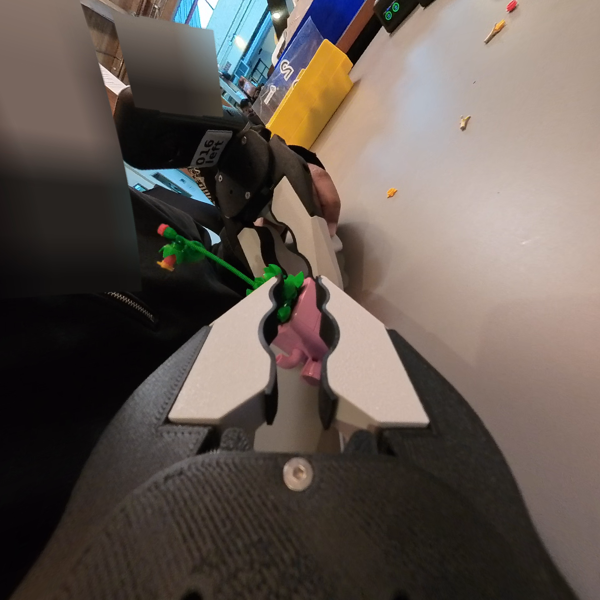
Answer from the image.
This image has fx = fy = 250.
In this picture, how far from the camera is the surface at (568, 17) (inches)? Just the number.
6.8
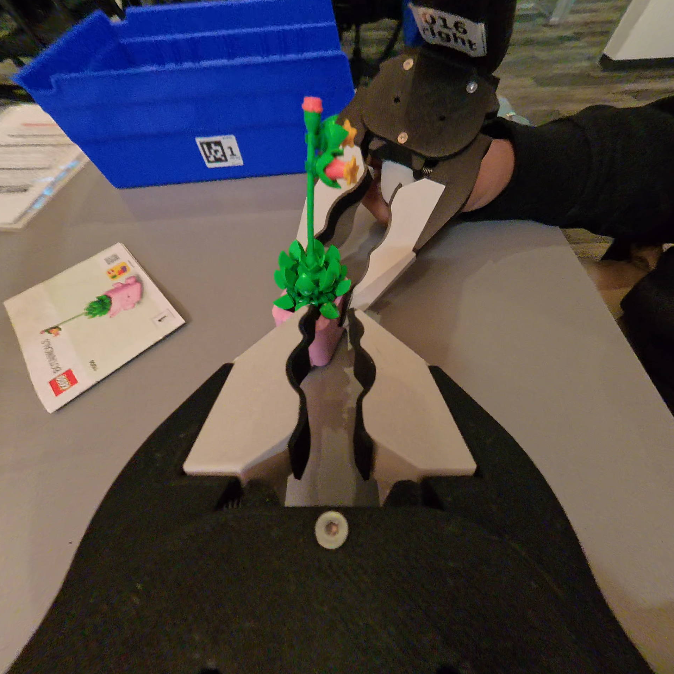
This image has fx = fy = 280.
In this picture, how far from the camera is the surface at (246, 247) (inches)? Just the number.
10.7
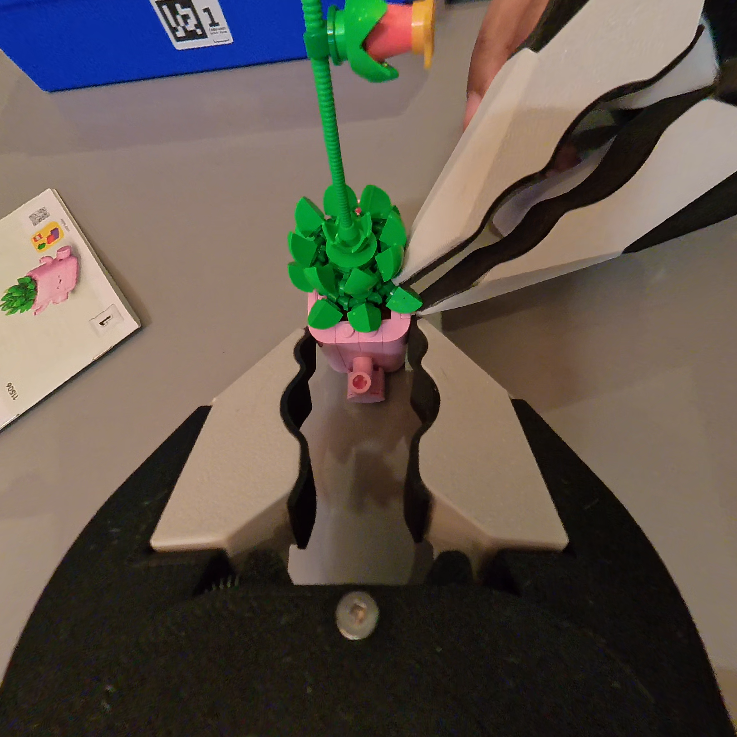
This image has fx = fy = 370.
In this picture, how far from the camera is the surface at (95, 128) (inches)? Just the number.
9.8
